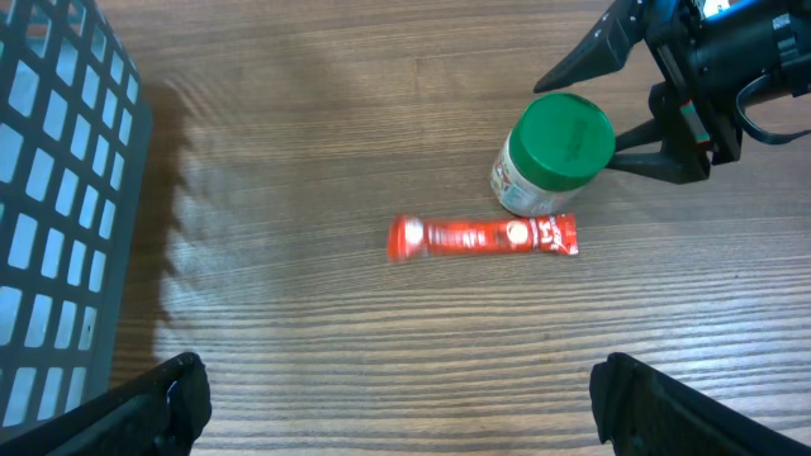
Operator: Relative to the gripper, how far over to the left or right is the basket at (77, 115)?
1) left 19.6 centimeters
2) right 19.6 centimeters
Robot: 1) left 19.6 centimeters
Operator: I need the approach-axis distance from the fingertips to the green cap at (561, 138).
1) 89.3 centimeters
2) 20.5 centimeters
3) 42.8 centimeters
Robot: 2) 20.5 centimeters
Operator: Check whether the green cap at (561, 138) lies right of the TCP.
1) Yes
2) No
Robot: 1) Yes
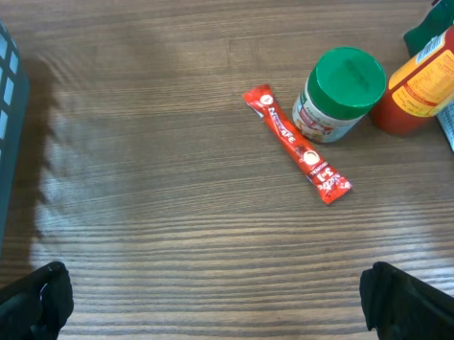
Operator: Relative to the gripper, how far over to the left or right is the red packet at (331, 183)?
1) right 11.6 centimeters
2) left 11.6 centimeters
Robot: 1) right 11.6 centimeters
Operator: I need the approach-axis distance from the fingertips to the red packet at (331, 183).
1) 46.6 centimeters
2) 21.4 centimeters
Robot: 2) 21.4 centimeters
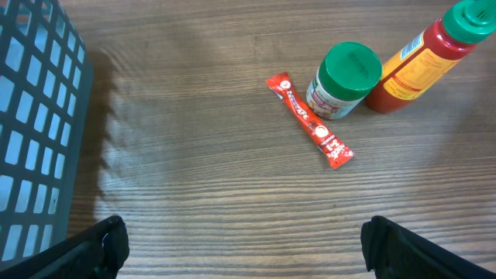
Operator: Relative to the gripper, how far over to the left or right is the bottle at (422, 62)?
1) left 18.8 centimeters
2) right 18.8 centimeters
Robot: 2) right 18.8 centimeters
Operator: I need the approach-axis distance from the fingertips to the bottle at (422, 62).
1) 7.1 centimeters
2) 14.5 centimeters
3) 20.8 centimeters
4) 10.1 centimeters
Robot: 3) 20.8 centimeters
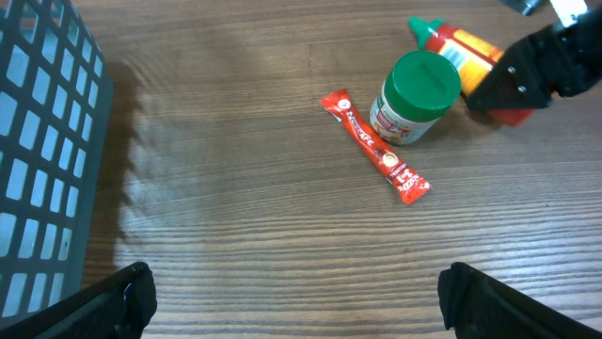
Operator: Relative to the gripper, how far over to the left or right is the bottle at (471, 53)?
1) left 18.8 centimeters
2) right 18.8 centimeters
Robot: 2) right 18.8 centimeters
Operator: I need the approach-axis distance from the fingertips to the basket at (55, 80).
1) 8.7 centimeters
2) 4.3 centimeters
3) 17.7 centimeters
4) 2.1 centimeters
Robot: 3) 17.7 centimeters
